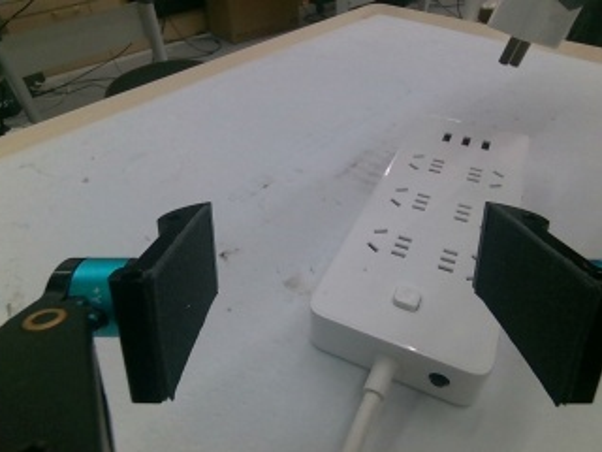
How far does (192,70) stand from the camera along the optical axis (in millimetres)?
502

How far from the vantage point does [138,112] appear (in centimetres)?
42.4

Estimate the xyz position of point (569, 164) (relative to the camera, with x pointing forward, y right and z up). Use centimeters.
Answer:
(32.6, 21.9, 5.0)

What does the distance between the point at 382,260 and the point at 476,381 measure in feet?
0.240

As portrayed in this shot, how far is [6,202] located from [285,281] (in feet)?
0.774

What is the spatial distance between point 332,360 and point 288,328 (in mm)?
30

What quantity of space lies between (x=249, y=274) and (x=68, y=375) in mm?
200

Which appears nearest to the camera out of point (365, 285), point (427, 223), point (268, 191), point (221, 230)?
point (365, 285)

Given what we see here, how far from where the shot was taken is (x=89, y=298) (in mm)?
80

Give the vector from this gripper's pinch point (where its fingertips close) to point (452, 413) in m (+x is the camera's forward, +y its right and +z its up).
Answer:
(0.074, 0.057, -0.084)

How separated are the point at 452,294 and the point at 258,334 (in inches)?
4.06

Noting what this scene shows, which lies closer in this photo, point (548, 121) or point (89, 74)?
point (548, 121)

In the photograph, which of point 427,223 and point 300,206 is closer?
point 427,223

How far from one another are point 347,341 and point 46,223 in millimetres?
239

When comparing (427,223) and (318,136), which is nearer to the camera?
(427,223)

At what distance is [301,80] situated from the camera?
0.468 meters

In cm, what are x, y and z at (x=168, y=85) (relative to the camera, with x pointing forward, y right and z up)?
(47.3, -15.3, 16.2)

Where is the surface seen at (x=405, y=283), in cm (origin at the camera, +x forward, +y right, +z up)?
(20.5, 5.3, -2.9)

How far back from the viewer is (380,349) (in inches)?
7.35

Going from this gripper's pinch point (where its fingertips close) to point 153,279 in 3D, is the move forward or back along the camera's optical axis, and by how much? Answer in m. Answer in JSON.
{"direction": "back", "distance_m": 0.038}

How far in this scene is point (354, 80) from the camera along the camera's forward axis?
18.21 inches

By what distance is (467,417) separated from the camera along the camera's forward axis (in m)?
0.184

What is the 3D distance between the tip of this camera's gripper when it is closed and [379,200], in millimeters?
148

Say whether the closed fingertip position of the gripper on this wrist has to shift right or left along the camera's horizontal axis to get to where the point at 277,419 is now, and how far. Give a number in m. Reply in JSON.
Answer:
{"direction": "left", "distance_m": 0.023}

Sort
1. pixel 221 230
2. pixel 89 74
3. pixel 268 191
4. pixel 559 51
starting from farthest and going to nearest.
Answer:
pixel 89 74, pixel 559 51, pixel 268 191, pixel 221 230

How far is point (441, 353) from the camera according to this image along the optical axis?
176 millimetres

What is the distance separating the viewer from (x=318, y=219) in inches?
11.37
